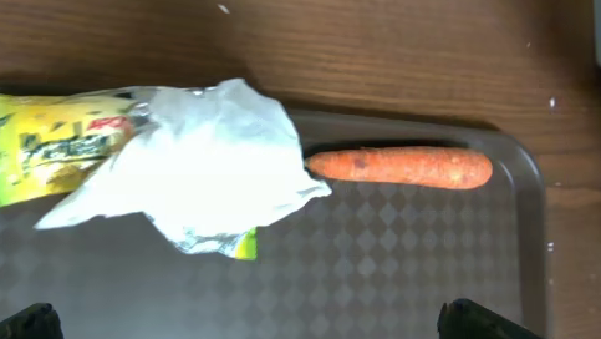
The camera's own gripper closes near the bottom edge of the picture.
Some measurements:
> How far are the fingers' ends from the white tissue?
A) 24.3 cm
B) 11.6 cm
B
